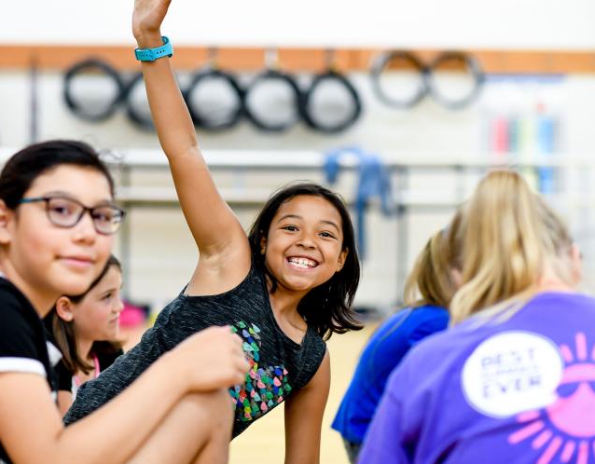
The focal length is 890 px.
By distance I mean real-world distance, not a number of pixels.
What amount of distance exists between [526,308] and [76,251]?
2.29 ft

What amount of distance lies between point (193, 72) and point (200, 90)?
0.59ft

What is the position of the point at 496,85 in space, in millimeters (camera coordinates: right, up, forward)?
(1731, 1277, 7700)

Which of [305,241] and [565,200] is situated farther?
[565,200]

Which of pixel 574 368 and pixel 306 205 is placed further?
pixel 306 205

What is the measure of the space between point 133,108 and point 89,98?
1.50 ft

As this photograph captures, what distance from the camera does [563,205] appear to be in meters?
7.39

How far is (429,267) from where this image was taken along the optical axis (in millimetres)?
2157

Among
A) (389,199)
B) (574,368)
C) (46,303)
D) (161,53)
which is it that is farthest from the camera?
(389,199)

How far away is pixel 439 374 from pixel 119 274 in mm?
1339

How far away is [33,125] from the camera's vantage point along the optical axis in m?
7.50

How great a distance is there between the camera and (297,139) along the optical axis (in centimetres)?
770

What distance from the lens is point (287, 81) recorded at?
7410 mm

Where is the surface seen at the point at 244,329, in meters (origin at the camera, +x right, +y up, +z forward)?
(-0.11, -0.21, 1.88)

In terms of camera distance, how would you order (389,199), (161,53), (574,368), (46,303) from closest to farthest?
1. (574,368)
2. (46,303)
3. (161,53)
4. (389,199)

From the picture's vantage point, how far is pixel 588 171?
7625 millimetres

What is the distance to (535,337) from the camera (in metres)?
1.24

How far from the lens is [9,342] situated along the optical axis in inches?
49.8

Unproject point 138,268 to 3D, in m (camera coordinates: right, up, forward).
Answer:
(-1.36, -0.32, 7.60)

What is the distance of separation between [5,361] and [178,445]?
298 mm

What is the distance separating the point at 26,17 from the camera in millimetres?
7616

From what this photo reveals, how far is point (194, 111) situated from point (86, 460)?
6309mm
